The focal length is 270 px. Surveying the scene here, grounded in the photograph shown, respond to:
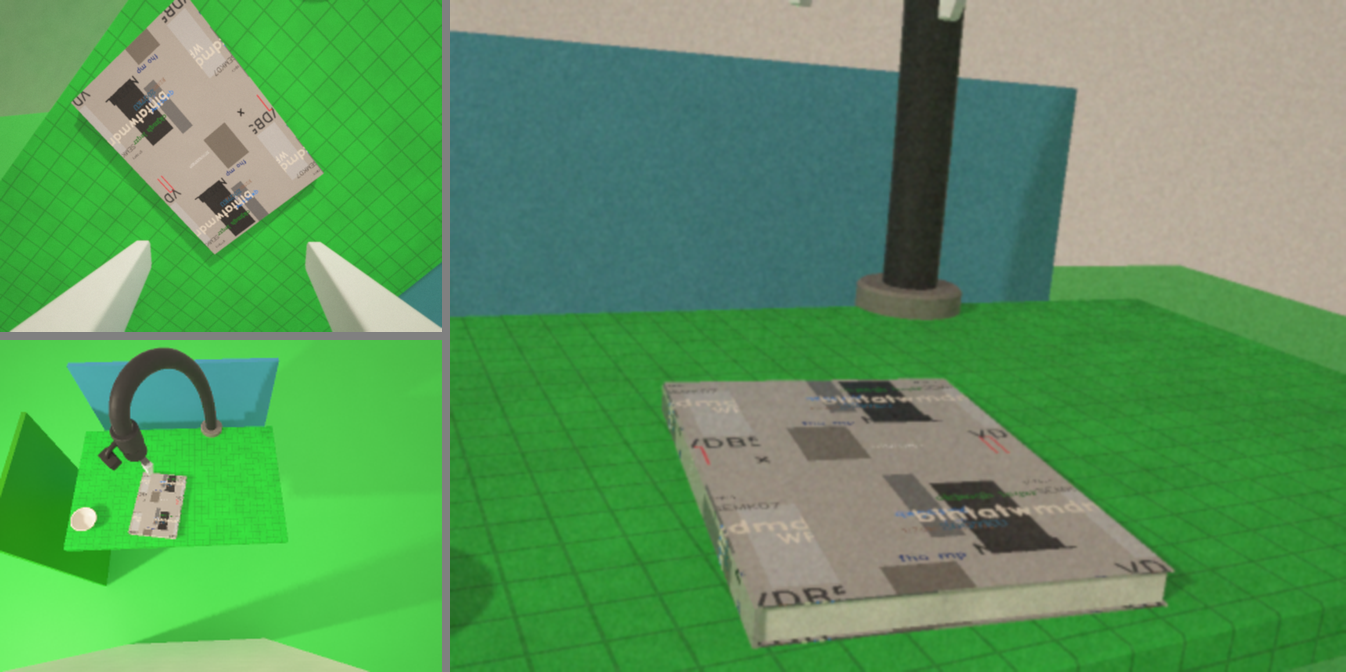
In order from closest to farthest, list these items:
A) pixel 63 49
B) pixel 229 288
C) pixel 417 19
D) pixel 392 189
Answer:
pixel 417 19, pixel 392 189, pixel 229 288, pixel 63 49

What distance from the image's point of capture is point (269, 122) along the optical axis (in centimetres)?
30.8

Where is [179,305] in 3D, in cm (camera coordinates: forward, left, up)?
(39.2, 6.0, -20.1)

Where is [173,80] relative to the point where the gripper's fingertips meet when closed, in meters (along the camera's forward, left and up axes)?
(0.180, 0.055, 0.132)

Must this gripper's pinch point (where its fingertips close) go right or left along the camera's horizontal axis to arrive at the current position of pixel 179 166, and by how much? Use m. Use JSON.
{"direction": "left", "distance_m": 0.053}

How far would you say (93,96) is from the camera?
0.996 ft

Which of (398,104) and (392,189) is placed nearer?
(398,104)

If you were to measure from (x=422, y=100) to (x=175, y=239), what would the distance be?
13.65 inches

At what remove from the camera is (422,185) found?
0.342 metres

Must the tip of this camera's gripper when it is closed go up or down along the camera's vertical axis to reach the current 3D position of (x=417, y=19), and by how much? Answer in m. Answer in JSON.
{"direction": "up", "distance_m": 0.198}

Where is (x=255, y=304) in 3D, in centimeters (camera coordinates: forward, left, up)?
(38.9, -5.0, -19.8)

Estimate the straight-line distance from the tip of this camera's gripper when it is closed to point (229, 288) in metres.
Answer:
0.298

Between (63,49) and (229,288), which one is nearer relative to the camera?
(229,288)

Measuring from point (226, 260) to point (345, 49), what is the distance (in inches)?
11.80

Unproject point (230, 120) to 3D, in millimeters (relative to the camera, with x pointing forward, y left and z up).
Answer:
(308, -10, 51)

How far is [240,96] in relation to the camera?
11.87 inches

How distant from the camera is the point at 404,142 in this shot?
32.8 cm

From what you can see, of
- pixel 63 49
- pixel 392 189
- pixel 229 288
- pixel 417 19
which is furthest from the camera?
pixel 63 49

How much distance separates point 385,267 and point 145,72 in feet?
1.307

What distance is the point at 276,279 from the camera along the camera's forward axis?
0.379m

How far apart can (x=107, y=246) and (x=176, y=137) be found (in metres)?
0.183

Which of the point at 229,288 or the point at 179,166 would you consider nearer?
the point at 179,166

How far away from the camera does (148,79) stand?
0.298m

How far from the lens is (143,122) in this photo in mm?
310

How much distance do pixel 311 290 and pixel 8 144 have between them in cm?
142.3

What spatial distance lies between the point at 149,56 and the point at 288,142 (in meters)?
0.180

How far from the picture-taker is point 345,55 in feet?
0.999
